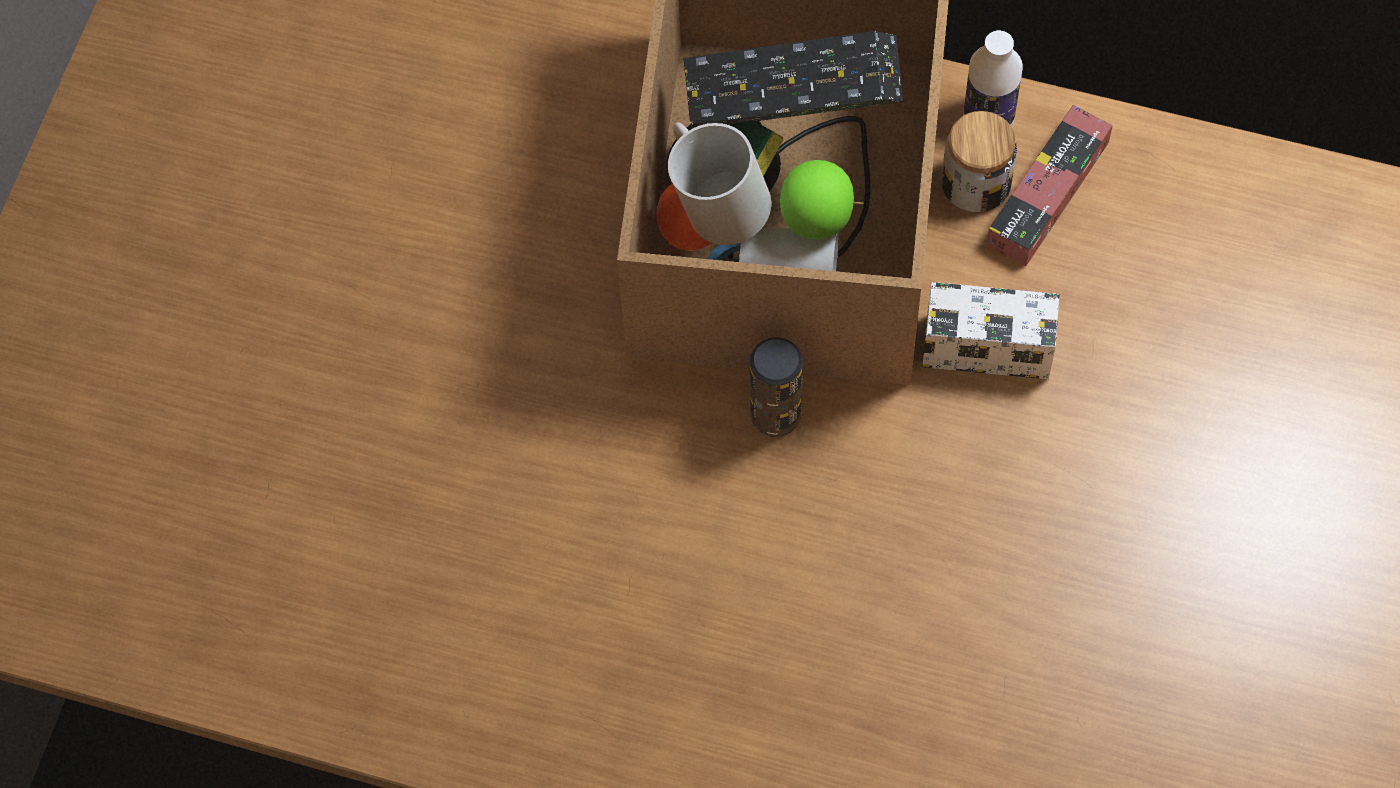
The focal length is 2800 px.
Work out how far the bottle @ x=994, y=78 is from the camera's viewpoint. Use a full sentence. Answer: The estimated depth of the bottle @ x=994, y=78 from the camera is 2.96 m.
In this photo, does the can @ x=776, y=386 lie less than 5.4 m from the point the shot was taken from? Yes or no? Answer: Yes.
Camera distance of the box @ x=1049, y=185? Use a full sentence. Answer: Judging by eye, the box @ x=1049, y=185 is 2.99 m from the camera.
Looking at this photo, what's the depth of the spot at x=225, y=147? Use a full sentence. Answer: The camera is separated from the spot at x=225, y=147 by 3.07 m.
